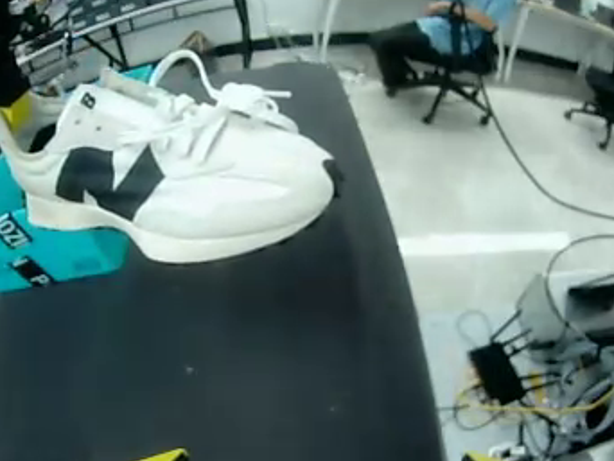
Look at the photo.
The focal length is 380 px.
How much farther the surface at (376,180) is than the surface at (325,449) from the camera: 0.276 m.
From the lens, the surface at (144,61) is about 3.021 m away.
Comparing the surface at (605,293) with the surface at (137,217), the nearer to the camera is the surface at (137,217).
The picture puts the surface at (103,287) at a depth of 0.498 m.
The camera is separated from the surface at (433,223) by 1.572 m.
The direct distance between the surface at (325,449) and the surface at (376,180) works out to 0.420 m.
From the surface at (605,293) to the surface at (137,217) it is 1.165 m.
